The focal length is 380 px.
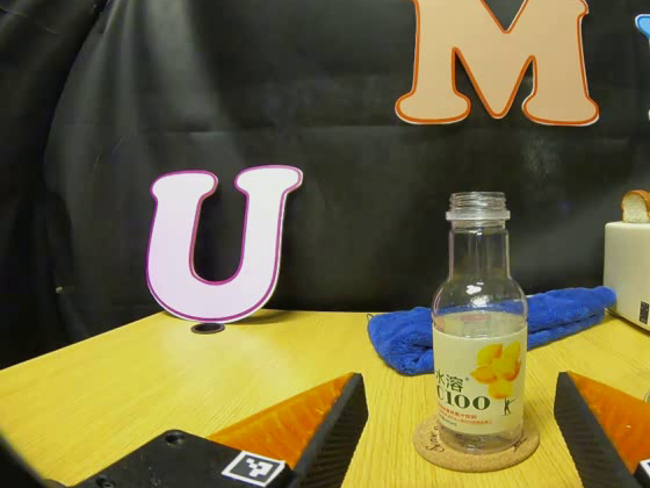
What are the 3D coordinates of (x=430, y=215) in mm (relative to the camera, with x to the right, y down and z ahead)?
(154, -48, 529)

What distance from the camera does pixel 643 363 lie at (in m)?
0.255

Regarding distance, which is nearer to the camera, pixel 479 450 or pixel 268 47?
pixel 479 450

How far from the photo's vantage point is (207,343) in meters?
0.488

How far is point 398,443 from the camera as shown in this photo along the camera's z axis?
238mm

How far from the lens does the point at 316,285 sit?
0.583m

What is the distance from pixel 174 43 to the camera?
23.13 inches

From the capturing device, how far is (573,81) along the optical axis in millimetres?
440

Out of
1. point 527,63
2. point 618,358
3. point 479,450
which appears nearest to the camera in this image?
point 479,450

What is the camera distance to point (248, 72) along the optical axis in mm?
562

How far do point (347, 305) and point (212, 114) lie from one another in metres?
0.419

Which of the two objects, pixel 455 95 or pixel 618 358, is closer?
pixel 618 358

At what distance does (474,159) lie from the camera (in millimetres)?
509

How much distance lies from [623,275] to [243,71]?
689 millimetres

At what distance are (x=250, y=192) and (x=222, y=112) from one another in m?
0.165

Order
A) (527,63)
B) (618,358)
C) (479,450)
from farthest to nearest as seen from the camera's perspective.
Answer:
(527,63) → (618,358) → (479,450)

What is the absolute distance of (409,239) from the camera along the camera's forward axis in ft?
1.769

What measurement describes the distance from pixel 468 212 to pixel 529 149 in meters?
0.402

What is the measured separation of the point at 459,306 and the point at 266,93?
0.515 meters

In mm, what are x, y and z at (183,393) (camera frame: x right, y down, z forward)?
(-160, 169, 339)

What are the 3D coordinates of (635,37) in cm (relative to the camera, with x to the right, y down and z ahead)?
(52.1, -43.8, 39.3)

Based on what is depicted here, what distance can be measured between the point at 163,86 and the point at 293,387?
60.7 cm

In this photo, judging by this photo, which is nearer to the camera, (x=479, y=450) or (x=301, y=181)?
(x=479, y=450)
